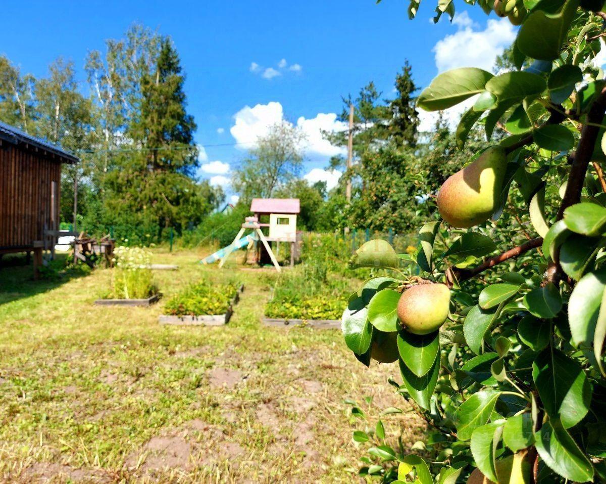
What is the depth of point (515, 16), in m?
0.676
